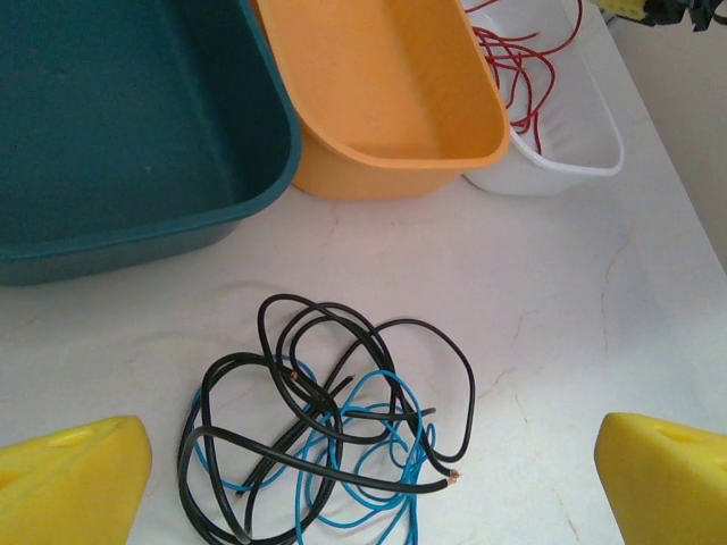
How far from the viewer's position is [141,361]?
205 mm

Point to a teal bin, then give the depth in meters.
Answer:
[114,114], 0.236 meters

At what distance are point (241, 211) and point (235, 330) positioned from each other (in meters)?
0.074

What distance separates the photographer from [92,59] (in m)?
0.240

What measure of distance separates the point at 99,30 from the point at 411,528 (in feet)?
1.065

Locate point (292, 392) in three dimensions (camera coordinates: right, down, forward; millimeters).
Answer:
(-37, 61, 228)

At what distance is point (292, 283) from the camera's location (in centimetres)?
25.7

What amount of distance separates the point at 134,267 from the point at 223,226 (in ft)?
0.201

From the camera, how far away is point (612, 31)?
0.708m

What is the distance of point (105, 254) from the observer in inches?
6.59

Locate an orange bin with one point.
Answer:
[385, 80]

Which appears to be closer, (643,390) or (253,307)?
(253,307)

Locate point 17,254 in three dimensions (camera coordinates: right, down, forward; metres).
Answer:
(-0.110, -0.005, 0.141)

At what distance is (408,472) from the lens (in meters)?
0.237

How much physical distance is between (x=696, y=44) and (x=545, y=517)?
684 mm

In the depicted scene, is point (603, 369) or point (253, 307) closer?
point (253, 307)

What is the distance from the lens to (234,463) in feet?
0.686

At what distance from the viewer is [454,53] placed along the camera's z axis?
331 millimetres

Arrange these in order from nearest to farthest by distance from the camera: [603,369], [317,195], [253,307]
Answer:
[253,307] → [317,195] → [603,369]
